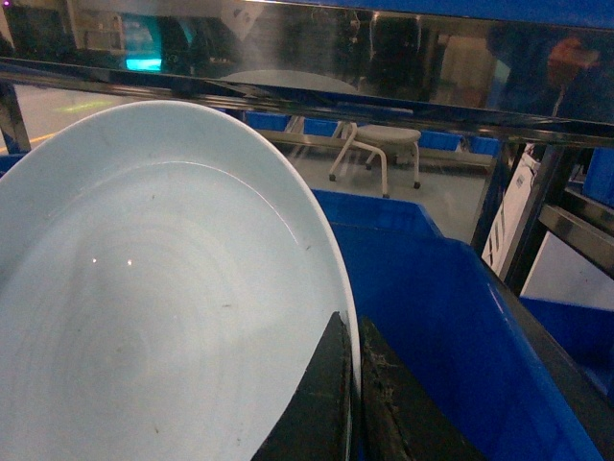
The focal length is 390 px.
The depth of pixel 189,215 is one hundred thirty-two millimetres.
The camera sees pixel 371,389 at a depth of seventy-six millimetres.
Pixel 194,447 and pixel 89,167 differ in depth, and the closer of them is pixel 194,447.
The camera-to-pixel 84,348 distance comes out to one hundred thirty-three millimetres.
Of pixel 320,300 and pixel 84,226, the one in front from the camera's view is pixel 320,300.
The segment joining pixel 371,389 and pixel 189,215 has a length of eighty-seven millimetres.
